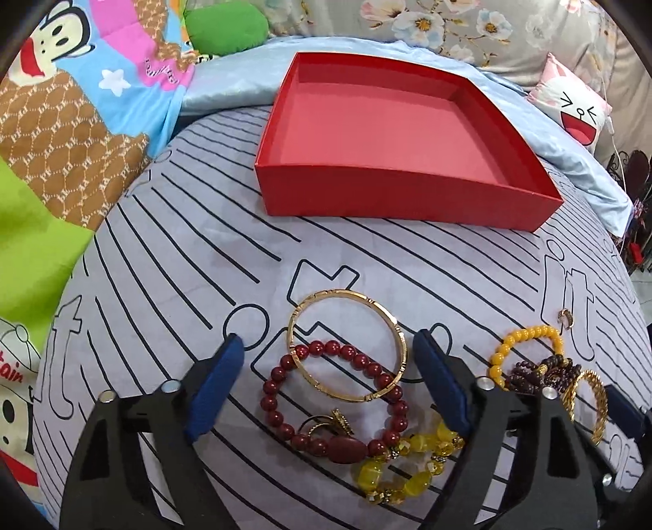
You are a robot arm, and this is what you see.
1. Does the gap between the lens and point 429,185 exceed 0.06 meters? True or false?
True
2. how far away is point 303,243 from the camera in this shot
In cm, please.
The depth is 15.5 centimeters.
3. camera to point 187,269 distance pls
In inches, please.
Roughly 5.6 inches.
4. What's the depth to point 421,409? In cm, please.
Somewhere near 10.0 centimeters.
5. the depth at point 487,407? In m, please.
0.054 meters from the camera.
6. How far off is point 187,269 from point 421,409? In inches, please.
~6.1 inches
